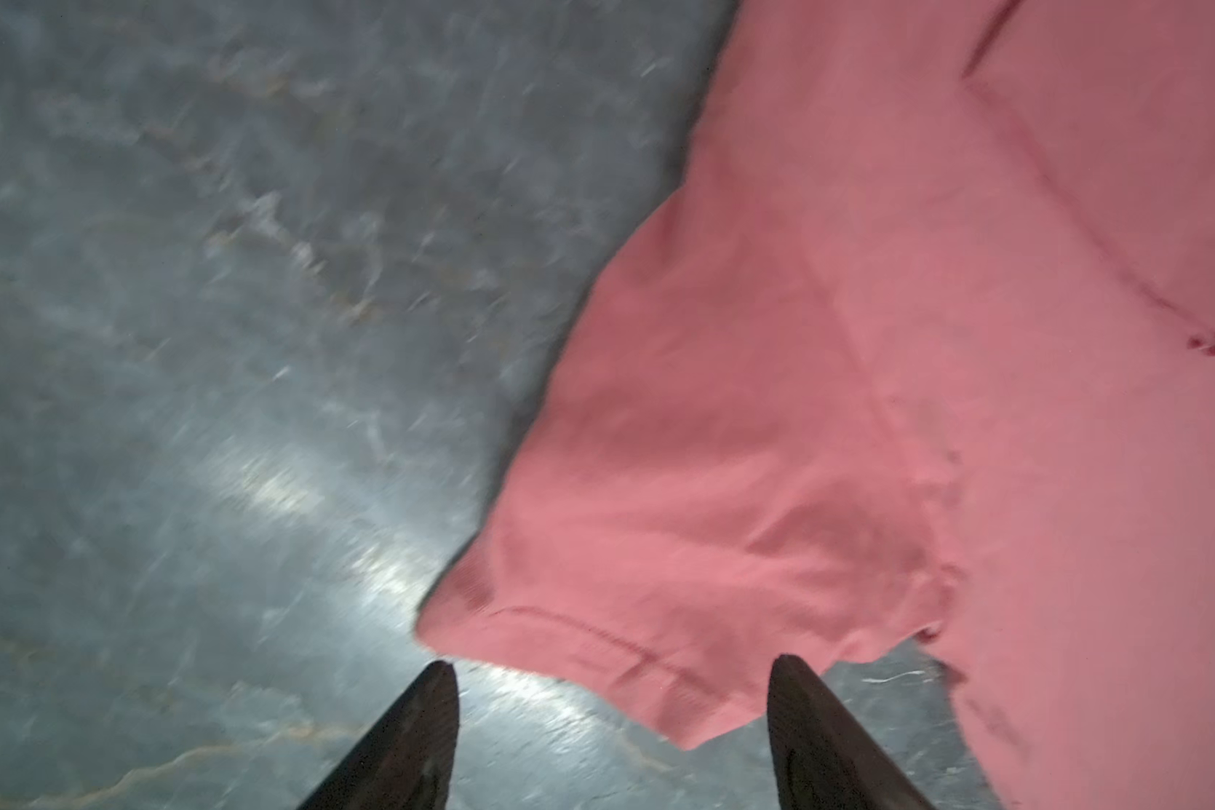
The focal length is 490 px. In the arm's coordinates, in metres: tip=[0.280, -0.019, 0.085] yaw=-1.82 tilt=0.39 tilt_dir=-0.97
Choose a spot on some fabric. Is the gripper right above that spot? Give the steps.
Fabric: pixel (899, 410)
Spot straight below the gripper: (550, 535)
Gap right in the image: about 0.139 m
Gap up in the image: about 0.035 m
Image right, in the arm's axes = (cos(yaw), sin(yaw)) = (cos(-1.82), sin(-1.82)) = (-0.247, -0.969)
Image up, in the arm's axes = (-sin(yaw), cos(yaw)) = (0.969, -0.247)
Move = gap right * image right + gap up * image up = 0.139 * (-0.247, -0.969) + 0.035 * (0.969, -0.247) = (0.000, -0.143) m
Goal = tip + move = (0.280, -0.019) + (0.000, -0.143) = (0.280, -0.162) m
Length of the move = sqrt(0.000^2 + (-0.143)^2) = 0.143 m
Lined up (within 0.02 m)? 0.143 >= 0.02, so no
